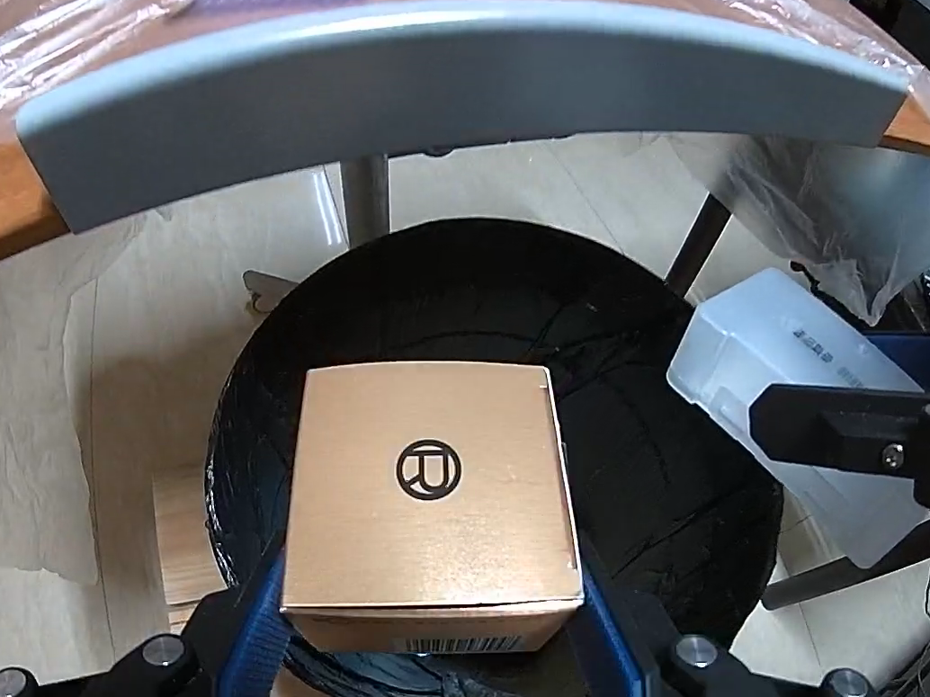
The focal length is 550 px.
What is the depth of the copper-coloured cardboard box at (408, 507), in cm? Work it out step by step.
Real span ≈ 5.4 cm
Endpoints: (290, 507), (569, 507)
Span in pixels = 569 - 290 = 279 px
Distance from the camera = focal length · real span / span in pixels = 550 · 5.4 / 279 = 10.6 cm
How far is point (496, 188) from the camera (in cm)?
124.1
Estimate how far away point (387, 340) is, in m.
0.292
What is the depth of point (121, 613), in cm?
78.8
